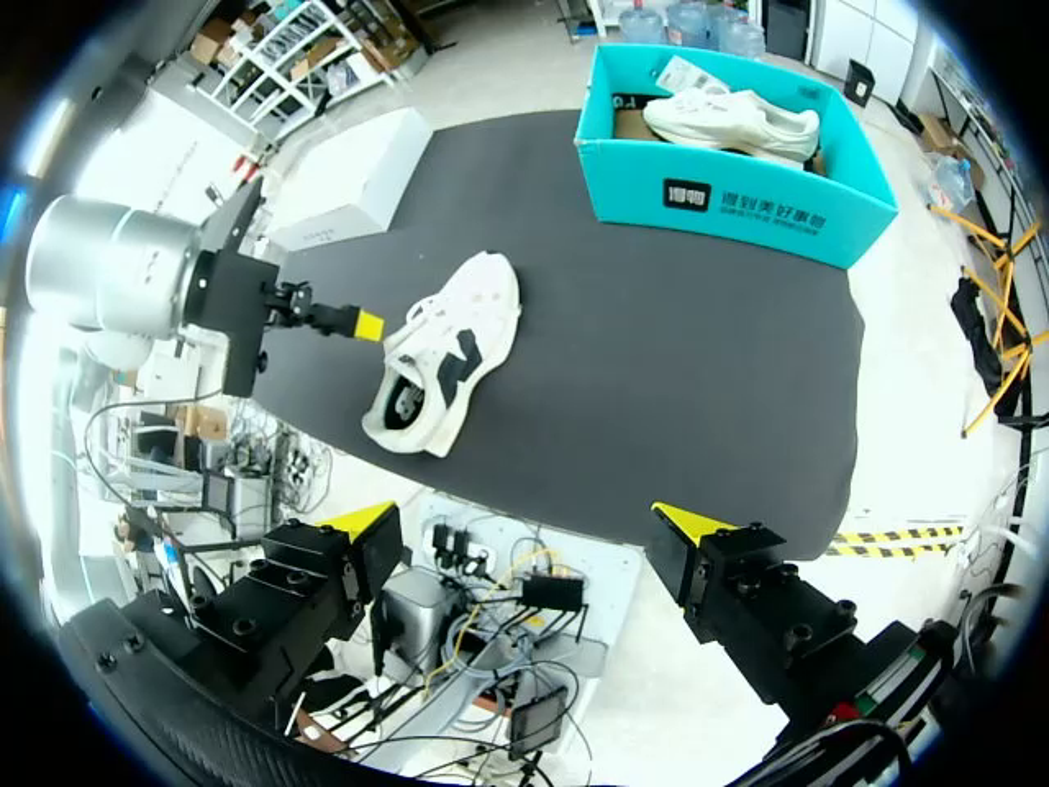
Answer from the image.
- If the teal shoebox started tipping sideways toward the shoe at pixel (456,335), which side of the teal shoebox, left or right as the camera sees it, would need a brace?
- Left.
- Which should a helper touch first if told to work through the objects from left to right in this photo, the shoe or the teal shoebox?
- The shoe.
